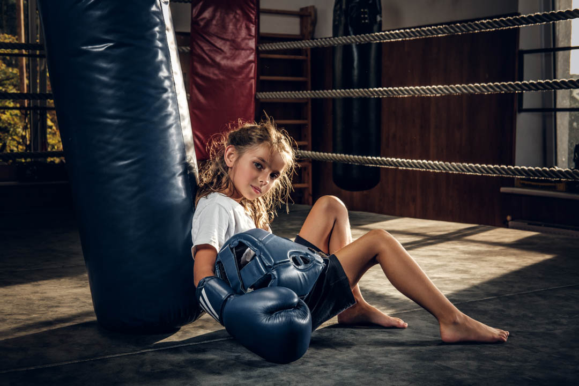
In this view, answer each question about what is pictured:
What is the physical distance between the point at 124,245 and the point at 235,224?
268 millimetres

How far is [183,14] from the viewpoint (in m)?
5.24

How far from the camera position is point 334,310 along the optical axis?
60.4 inches

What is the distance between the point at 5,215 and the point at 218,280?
110 inches

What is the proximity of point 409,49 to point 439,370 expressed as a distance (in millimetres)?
3742

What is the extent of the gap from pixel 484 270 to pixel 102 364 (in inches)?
55.6

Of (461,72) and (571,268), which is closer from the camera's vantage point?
(571,268)

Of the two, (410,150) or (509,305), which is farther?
(410,150)

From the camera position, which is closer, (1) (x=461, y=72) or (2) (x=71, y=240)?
(2) (x=71, y=240)

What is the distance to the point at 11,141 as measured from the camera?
6.05 meters

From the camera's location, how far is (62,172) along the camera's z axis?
4582 millimetres

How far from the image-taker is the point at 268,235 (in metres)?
1.44

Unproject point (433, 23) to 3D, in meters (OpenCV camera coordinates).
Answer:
(0.99, -1.16, 4.62)

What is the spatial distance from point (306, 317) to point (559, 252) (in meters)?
1.64

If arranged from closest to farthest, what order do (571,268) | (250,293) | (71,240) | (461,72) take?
(250,293)
(571,268)
(71,240)
(461,72)

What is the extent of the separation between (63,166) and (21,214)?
873 mm

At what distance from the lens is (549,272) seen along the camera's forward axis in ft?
7.48

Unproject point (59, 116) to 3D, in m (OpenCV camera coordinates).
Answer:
(-0.56, -0.19, 1.64)

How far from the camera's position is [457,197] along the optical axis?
460cm

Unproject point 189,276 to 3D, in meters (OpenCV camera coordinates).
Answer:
(-0.25, 0.21, 1.65)

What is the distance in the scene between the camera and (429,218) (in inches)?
190

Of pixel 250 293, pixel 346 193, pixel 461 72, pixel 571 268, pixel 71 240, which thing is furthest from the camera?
pixel 346 193

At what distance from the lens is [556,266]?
237cm
